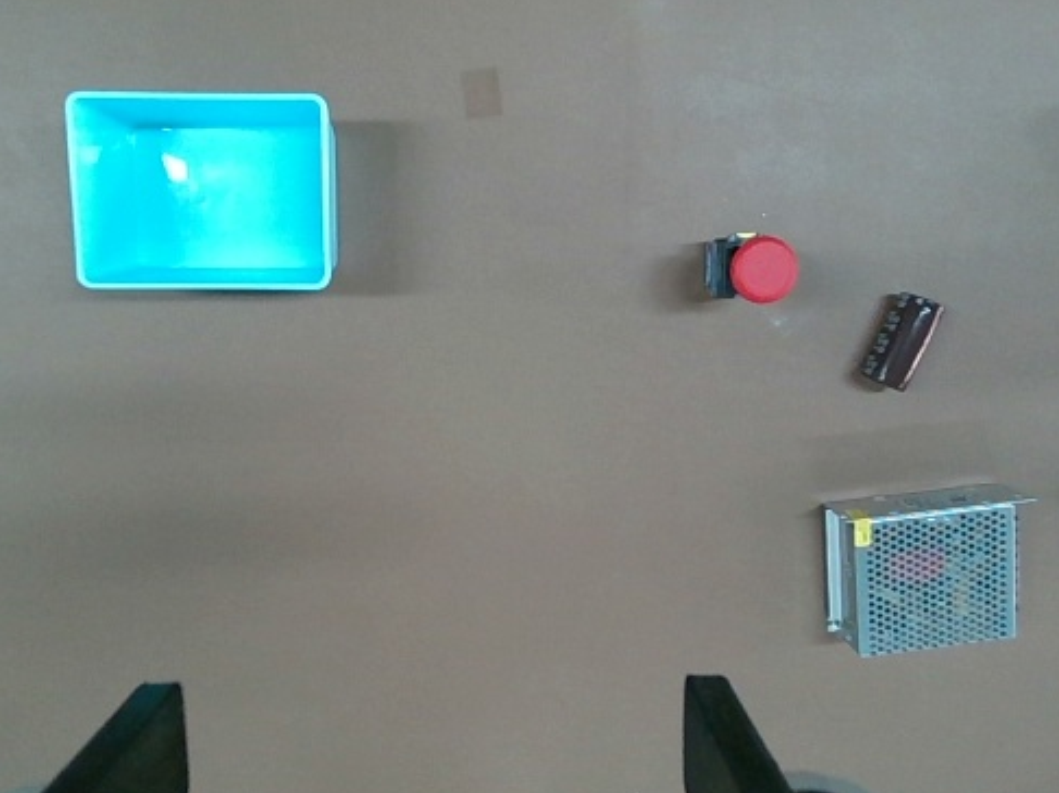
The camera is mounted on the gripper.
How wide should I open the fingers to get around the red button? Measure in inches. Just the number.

1.5

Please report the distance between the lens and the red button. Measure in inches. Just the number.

19.0

